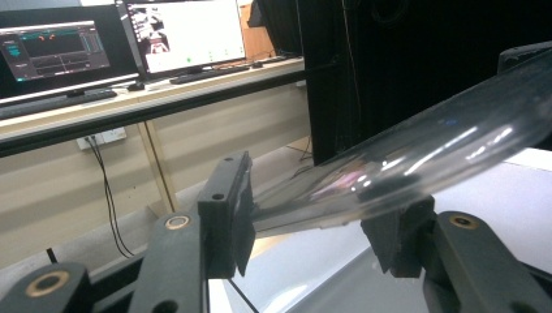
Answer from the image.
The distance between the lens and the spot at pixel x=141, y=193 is one hundred twenty-eight centimetres.
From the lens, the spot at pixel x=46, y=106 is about one hundred twenty centimetres away.
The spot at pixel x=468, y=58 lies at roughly one hundred eight centimetres from the camera.
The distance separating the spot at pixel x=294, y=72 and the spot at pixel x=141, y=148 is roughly seventy-five centimetres.
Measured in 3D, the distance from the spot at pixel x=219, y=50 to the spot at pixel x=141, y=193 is ninety-one centimetres.
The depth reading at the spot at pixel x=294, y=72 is one hundred twenty-two centimetres.
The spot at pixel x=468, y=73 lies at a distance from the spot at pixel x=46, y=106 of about one hundred seventy-four centimetres.
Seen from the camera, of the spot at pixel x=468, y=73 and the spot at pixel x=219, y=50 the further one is the spot at pixel x=219, y=50.
